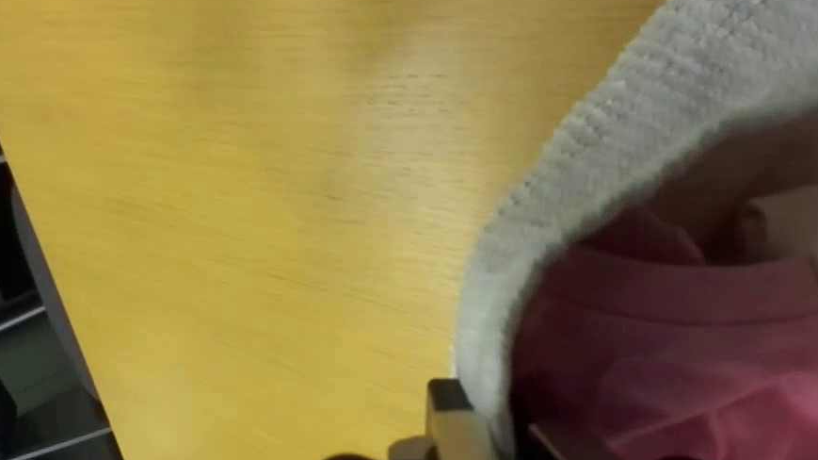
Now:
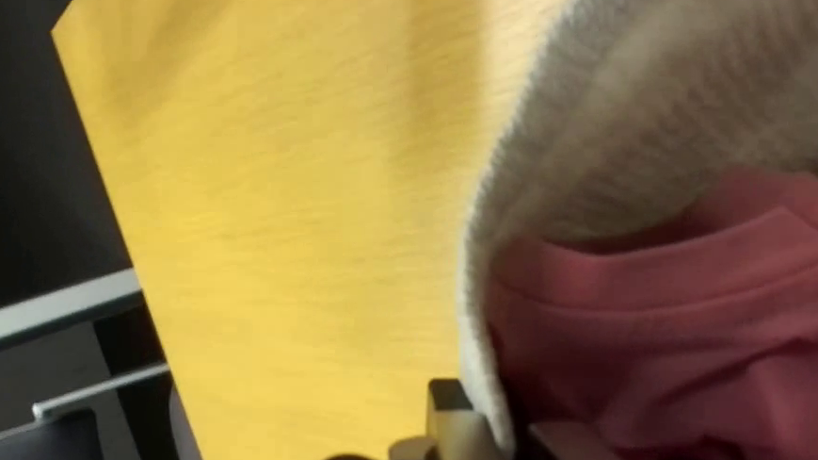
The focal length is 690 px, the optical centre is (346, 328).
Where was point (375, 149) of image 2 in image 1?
out of view
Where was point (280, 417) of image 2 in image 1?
[110, 205]
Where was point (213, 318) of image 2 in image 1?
[44, 106]
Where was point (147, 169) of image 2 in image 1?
out of view
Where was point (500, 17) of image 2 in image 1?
out of view
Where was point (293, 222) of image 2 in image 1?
[116, 17]
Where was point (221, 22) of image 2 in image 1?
out of view
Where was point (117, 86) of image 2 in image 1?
out of view
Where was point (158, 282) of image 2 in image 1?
out of view
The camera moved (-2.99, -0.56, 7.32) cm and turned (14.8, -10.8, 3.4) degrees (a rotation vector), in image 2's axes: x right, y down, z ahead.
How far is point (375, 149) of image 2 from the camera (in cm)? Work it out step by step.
Same point in image 1: out of view, so can't triangulate
Depth by eye ~ 30.3 cm
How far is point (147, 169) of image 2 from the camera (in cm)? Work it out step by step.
Same point in image 1: out of view, so can't triangulate
Depth by eye ~ 47.8 cm
